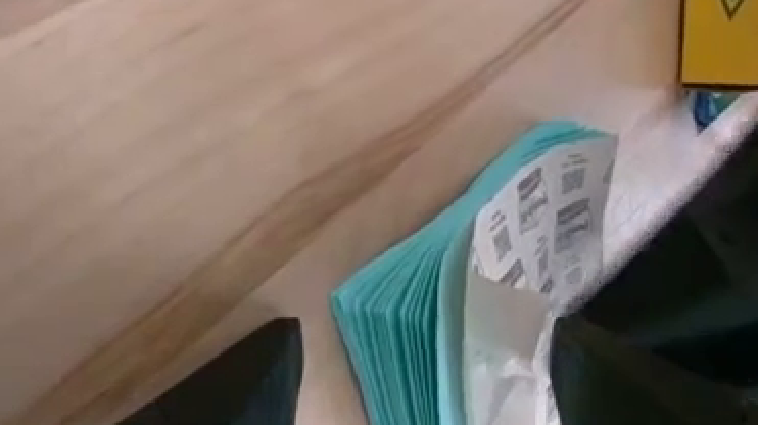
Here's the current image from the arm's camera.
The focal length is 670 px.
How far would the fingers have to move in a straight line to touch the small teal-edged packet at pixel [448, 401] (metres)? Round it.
0.02 m

